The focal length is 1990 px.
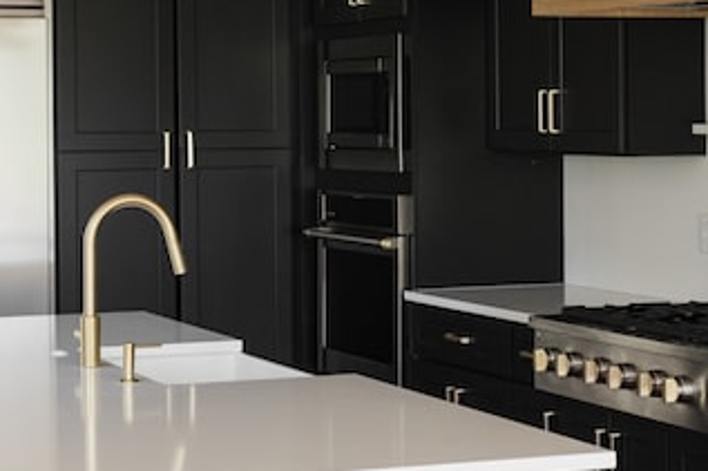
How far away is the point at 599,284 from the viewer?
6.03 meters

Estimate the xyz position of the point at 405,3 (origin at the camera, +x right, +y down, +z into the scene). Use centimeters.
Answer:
(15, -69, 594)

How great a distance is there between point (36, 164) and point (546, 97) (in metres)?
1.67

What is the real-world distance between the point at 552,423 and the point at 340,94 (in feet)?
5.38

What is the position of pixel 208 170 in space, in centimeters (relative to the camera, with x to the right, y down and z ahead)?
(-48, -21, 651)

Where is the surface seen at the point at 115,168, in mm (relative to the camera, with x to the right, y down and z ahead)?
(-769, -215, 6379)

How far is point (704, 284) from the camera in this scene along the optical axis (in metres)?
5.52

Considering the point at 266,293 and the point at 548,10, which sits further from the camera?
the point at 266,293

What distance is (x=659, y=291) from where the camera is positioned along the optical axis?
5.73 metres

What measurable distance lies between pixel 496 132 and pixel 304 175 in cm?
92

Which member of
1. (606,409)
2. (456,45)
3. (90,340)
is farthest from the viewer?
(456,45)

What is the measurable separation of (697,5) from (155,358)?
1.62m

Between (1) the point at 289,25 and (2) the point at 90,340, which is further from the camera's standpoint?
(1) the point at 289,25

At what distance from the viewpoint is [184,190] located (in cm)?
648

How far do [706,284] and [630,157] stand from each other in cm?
45

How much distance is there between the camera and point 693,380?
450 centimetres

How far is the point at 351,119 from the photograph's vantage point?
249 inches

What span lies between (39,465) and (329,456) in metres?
0.44

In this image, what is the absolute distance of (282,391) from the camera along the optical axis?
3.71m

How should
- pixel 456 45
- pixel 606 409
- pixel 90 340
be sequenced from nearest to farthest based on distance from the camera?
pixel 90 340, pixel 606 409, pixel 456 45

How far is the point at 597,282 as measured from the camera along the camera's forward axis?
604 cm

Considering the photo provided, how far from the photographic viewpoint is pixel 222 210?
21.5 feet
